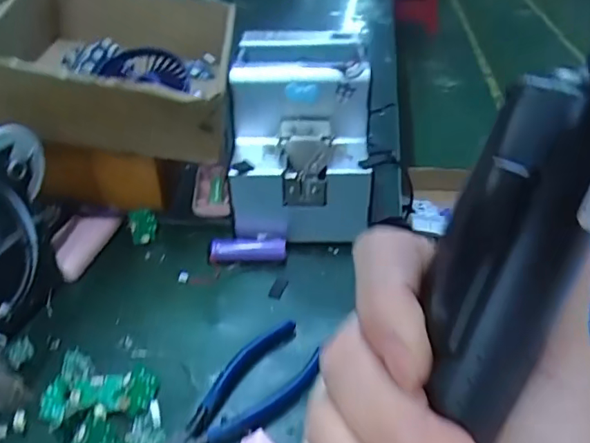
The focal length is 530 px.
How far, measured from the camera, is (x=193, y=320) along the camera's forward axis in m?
0.42

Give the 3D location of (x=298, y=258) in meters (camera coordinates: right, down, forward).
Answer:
(0.003, 0.034, 0.484)

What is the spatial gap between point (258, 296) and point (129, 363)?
0.367ft

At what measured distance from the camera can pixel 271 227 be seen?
478 mm

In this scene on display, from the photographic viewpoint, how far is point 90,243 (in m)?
0.47

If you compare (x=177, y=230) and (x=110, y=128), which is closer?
(x=110, y=128)

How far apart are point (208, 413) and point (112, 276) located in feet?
0.57

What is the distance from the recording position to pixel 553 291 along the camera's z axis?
0.14m

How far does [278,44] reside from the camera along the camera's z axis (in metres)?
0.52

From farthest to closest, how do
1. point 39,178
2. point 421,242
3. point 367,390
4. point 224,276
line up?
point 224,276
point 39,178
point 421,242
point 367,390

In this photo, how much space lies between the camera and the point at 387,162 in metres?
0.62

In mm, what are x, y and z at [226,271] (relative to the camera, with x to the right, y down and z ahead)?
(-59, 44, 463)

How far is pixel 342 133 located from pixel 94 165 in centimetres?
24.1

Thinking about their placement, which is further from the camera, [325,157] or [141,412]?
[325,157]

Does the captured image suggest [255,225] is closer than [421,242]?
No

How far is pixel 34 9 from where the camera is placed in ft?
1.72

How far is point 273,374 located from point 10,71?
29.0cm

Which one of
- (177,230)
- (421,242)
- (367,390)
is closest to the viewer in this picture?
(367,390)

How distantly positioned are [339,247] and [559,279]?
1.150 feet

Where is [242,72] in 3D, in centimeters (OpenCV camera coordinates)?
(-4.6, -12.8, 45.3)

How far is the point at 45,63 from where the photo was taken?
0.51m

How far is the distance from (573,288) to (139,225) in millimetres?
410

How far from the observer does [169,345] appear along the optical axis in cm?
39.6
